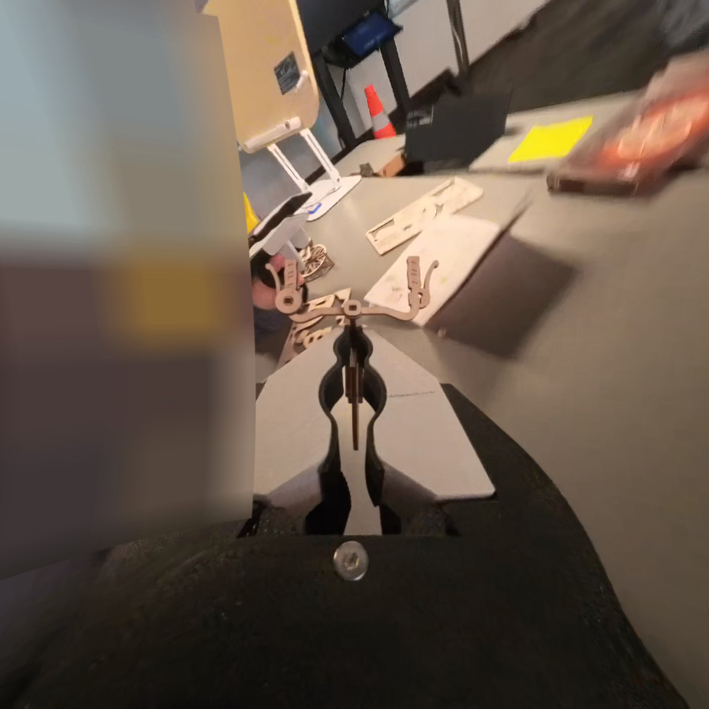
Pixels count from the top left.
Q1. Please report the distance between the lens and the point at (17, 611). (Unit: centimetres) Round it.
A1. The camera is 22 centimetres from the point at (17, 611).

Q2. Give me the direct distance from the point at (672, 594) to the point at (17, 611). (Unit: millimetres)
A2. Just about 413 millimetres.

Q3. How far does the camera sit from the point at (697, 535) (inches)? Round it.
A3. Approximately 6 inches.

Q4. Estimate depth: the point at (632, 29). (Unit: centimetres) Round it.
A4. Its depth is about 207 centimetres.

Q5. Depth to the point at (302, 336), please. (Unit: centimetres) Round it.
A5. Roughly 41 centimetres from the viewpoint.

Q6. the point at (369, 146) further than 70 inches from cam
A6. no

